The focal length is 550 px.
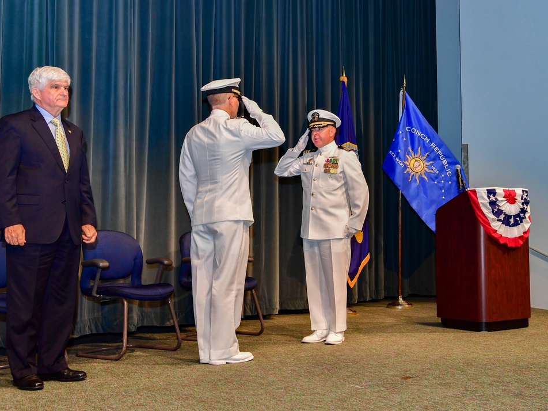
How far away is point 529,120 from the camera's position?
5665 mm

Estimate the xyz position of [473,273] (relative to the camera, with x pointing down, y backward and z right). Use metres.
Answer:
(0.54, -4.33, 1.58)

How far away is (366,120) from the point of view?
6319 millimetres

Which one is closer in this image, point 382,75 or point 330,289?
point 330,289

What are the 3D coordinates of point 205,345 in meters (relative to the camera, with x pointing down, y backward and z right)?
(0.86, -3.35, -0.42)

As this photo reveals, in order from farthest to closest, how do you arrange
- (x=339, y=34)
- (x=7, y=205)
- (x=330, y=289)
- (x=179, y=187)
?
(x=339, y=34)
(x=179, y=187)
(x=330, y=289)
(x=7, y=205)

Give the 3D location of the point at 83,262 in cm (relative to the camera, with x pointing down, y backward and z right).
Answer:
(37, -356, -124)

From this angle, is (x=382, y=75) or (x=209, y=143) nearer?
(x=209, y=143)

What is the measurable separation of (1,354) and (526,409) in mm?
3333

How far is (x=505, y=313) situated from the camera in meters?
4.38

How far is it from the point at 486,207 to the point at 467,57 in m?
2.65

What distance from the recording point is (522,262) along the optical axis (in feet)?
14.8

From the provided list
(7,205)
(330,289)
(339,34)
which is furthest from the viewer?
(339,34)

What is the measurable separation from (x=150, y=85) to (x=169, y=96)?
19 cm

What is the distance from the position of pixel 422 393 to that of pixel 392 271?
389 cm

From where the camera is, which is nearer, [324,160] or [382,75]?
[324,160]

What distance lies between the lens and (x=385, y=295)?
6.42 meters

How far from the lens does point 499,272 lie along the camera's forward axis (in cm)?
436

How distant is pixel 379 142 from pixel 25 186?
443 centimetres

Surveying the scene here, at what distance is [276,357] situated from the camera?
3.50 metres

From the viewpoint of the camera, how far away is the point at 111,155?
4.41 meters

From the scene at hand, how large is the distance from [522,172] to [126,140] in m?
4.03

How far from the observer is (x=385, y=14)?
259 inches
